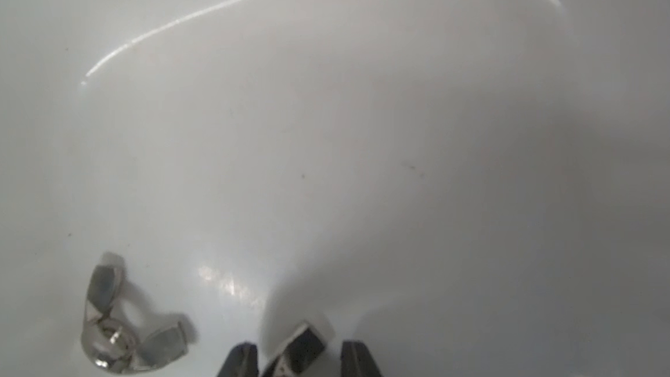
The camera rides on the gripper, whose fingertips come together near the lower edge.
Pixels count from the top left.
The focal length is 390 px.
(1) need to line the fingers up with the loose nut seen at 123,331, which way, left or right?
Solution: left
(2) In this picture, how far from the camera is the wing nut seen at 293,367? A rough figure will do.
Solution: about 10 cm
